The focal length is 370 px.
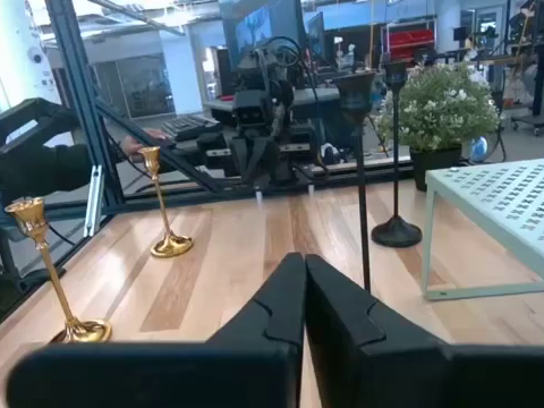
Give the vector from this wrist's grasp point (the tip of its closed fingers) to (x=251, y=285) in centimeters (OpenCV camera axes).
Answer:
(-3.5, 7.8, 33.4)

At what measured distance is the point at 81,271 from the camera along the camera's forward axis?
53.2 centimetres

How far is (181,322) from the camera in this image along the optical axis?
0.389m

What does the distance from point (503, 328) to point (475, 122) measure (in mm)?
343

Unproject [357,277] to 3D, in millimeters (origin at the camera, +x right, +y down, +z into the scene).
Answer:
(100, 85, 431)

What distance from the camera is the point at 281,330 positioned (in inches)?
2.46

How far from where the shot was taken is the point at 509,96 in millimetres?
4076

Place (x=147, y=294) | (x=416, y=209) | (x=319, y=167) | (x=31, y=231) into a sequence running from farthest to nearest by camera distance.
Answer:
(x=319, y=167) → (x=416, y=209) → (x=147, y=294) → (x=31, y=231)

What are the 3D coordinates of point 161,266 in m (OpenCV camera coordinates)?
(-0.155, 0.088, 0.516)

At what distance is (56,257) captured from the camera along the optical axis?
582 millimetres

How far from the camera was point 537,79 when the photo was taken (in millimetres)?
3862

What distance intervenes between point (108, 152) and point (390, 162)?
0.578m

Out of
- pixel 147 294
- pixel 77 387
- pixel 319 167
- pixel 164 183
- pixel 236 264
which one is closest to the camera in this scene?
pixel 77 387

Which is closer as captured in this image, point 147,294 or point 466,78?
point 147,294

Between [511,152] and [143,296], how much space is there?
3685 millimetres

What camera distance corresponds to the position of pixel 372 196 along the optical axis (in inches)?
26.32

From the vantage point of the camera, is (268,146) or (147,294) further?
(268,146)

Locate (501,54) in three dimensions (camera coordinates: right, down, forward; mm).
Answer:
(2496, -1620, 4009)

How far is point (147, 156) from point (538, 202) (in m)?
0.445

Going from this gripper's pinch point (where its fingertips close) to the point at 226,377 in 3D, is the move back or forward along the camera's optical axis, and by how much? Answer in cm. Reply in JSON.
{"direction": "back", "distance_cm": 7.5}

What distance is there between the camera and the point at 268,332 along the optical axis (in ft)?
0.203

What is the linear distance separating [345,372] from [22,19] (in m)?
4.367

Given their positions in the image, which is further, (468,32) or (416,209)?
(468,32)

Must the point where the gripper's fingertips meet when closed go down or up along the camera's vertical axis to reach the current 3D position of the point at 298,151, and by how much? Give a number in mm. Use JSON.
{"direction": "up", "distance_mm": 105}

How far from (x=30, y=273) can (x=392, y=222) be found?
527mm

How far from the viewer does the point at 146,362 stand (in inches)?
1.33

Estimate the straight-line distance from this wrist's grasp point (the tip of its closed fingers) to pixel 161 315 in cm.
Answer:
34.2
